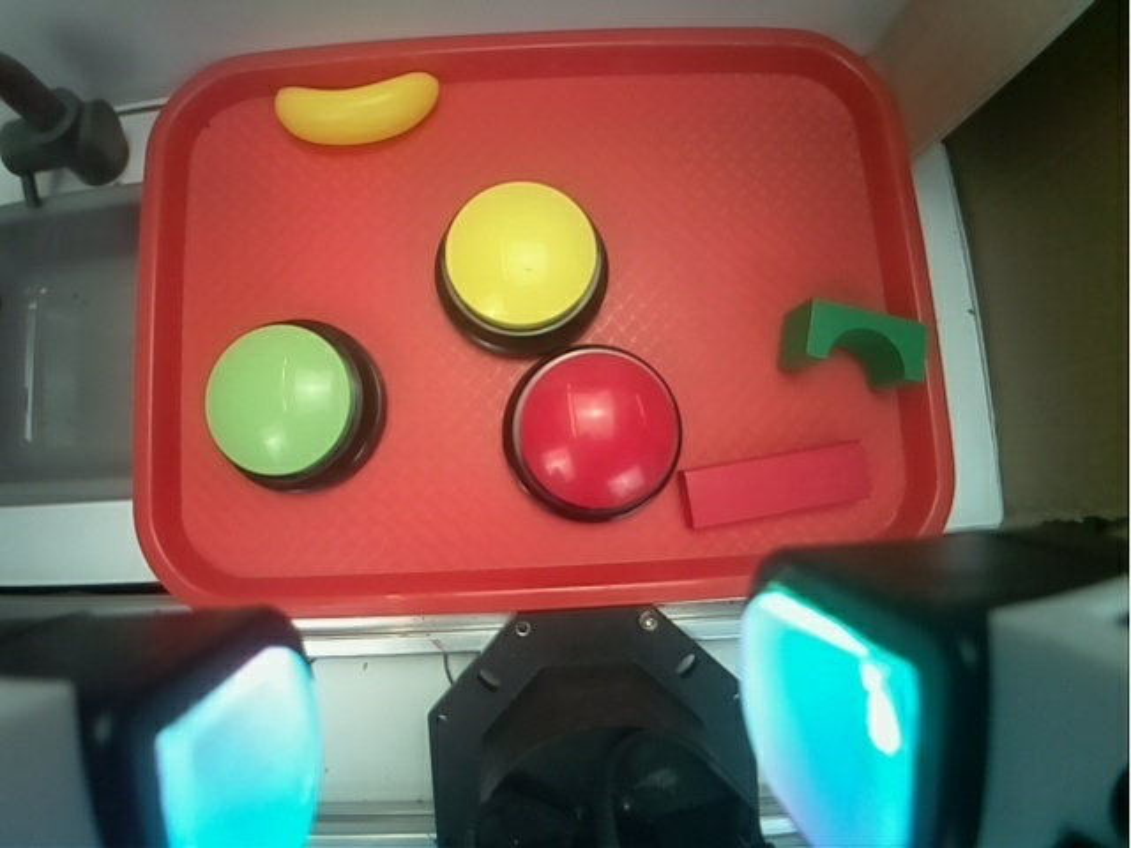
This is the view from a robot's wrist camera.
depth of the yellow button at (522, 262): 26.2cm
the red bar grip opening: 3.0cm
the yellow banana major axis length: 8.5cm
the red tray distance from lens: 31.9cm
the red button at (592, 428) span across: 7.9cm
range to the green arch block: 29.0cm
